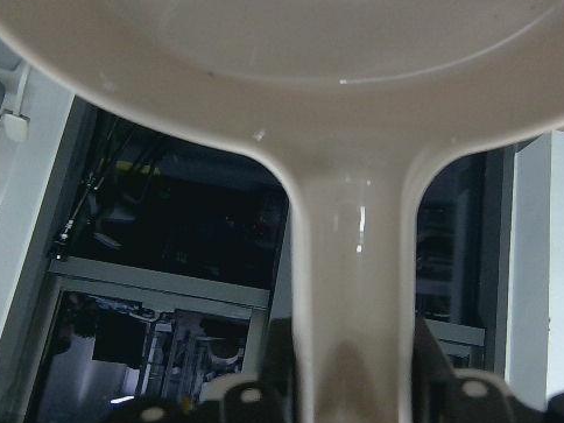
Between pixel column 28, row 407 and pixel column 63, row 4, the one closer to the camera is pixel column 63, row 4.
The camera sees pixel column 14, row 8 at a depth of 13.7 cm.
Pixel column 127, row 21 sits 17.1 cm from the camera.
